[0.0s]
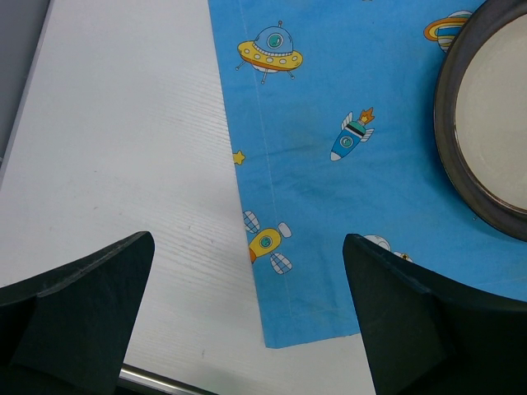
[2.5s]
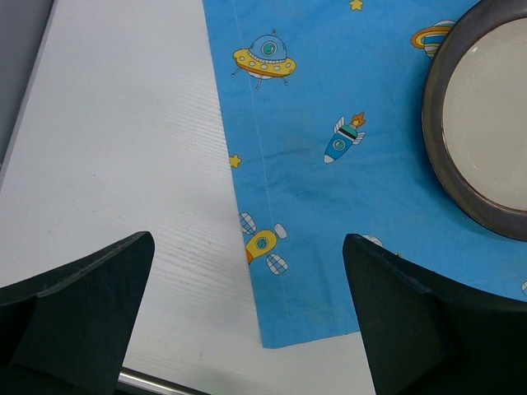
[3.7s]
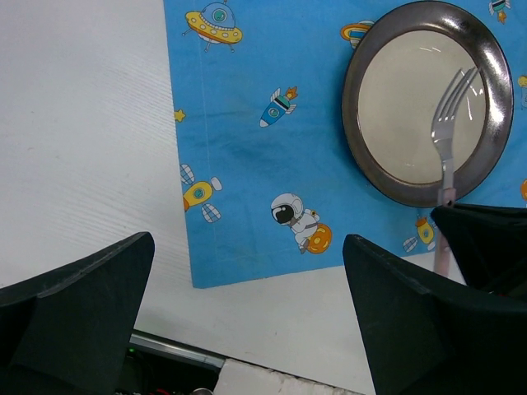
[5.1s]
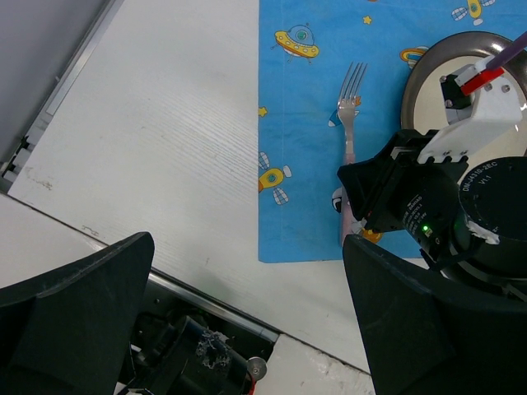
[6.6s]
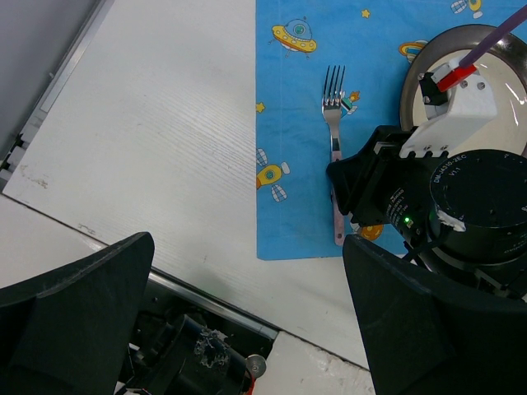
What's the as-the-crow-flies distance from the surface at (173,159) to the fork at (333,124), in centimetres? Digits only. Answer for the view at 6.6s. 19.6
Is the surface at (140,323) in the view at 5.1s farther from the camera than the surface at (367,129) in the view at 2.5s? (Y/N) Y
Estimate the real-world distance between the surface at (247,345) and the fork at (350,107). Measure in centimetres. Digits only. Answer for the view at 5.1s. 31.8
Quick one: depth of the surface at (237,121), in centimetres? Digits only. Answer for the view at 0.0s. 28.6
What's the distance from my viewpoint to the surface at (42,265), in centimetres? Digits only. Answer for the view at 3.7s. 30.7
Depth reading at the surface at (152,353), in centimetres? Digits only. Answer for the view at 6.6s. 24.3
